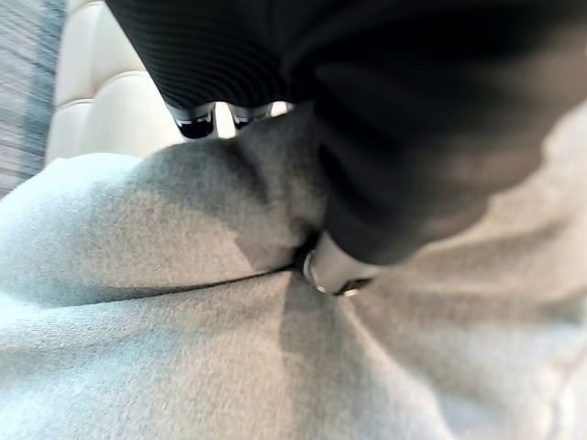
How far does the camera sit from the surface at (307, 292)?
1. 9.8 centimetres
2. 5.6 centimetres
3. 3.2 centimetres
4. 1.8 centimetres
1
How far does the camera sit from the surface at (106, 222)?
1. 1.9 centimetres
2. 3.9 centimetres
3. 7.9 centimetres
3
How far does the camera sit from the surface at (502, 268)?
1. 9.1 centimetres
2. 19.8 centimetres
1
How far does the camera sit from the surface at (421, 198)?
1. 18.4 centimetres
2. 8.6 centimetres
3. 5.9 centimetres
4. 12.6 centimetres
3
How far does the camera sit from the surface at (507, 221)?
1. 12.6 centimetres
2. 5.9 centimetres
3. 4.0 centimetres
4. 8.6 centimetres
4
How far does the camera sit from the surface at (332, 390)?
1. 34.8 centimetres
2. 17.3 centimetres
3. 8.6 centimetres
3
